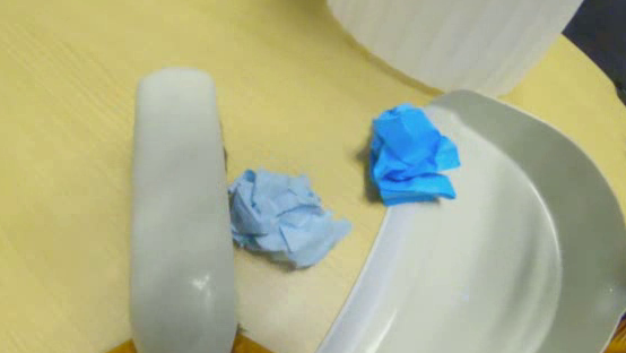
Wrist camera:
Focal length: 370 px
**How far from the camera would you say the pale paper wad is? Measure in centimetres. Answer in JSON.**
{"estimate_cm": 15.6}

